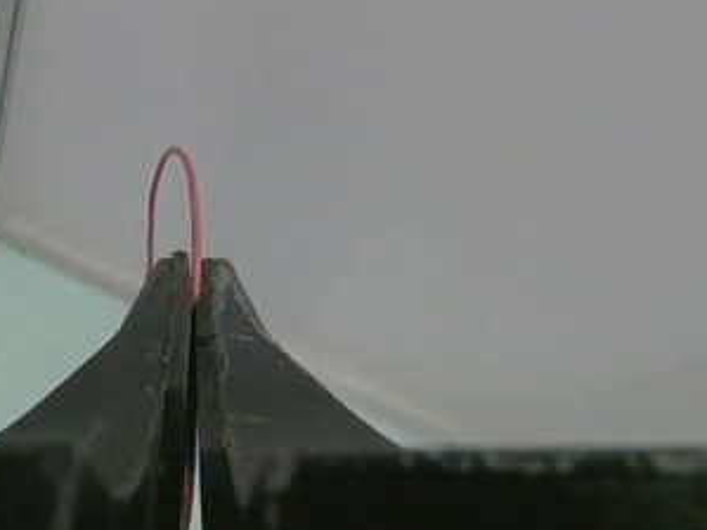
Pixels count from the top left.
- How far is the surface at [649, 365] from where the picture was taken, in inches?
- Roughly 30.0 inches.
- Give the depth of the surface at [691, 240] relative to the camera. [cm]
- 68.7 centimetres or so.
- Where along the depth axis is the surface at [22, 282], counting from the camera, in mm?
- Somewhere near 777 millimetres.
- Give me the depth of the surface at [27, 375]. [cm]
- Looks like 71.3 centimetres.
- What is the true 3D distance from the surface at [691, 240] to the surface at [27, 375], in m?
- Estimated: 0.502 metres.
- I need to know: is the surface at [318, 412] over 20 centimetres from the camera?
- no
